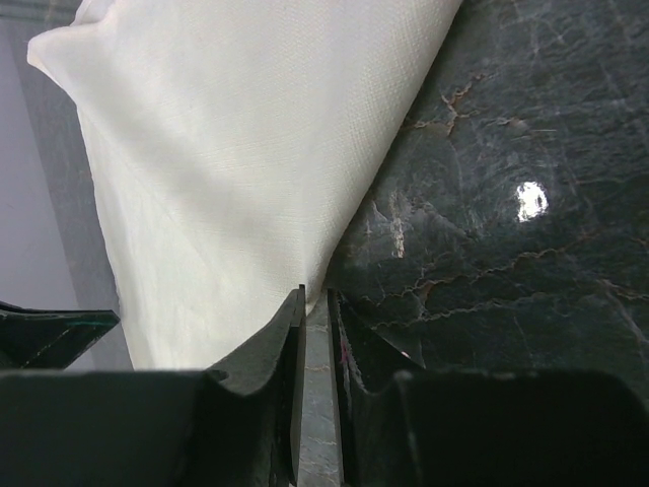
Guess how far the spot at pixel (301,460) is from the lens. Its depth is about 200 millimeters.
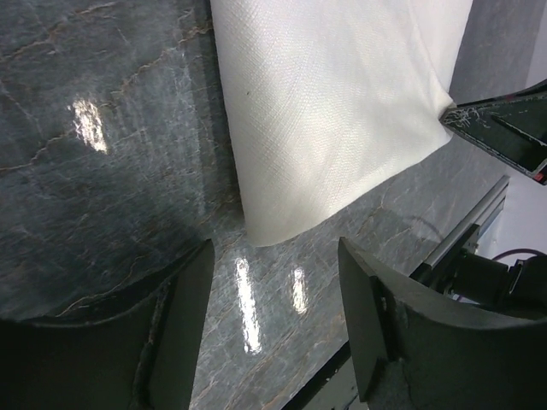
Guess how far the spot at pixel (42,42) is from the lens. Its depth is about 92 millimeters.
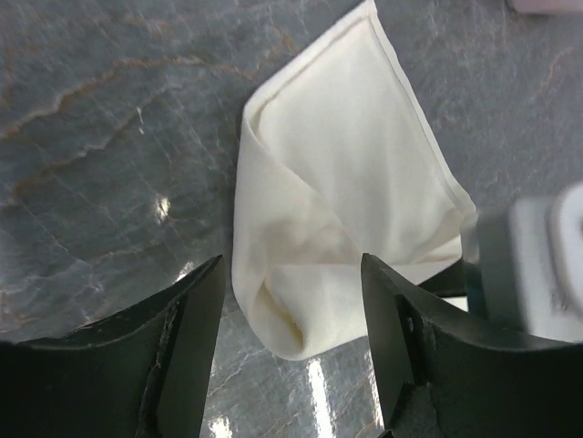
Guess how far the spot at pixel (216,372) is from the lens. Its depth is about 201 millimeters.
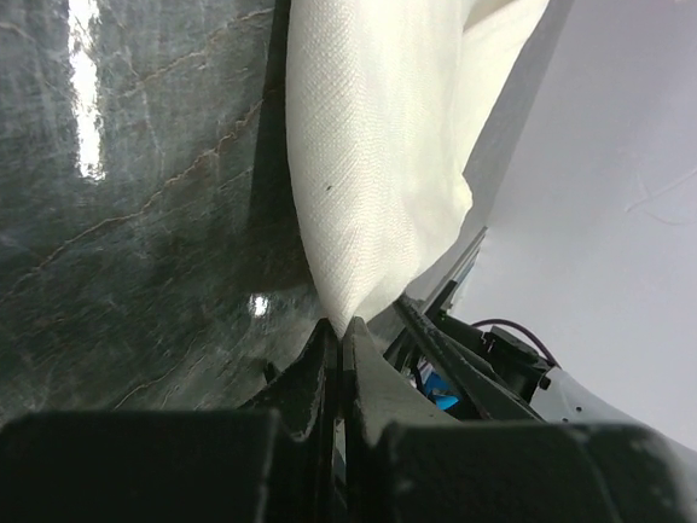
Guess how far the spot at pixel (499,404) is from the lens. Its depth is about 174 millimeters.
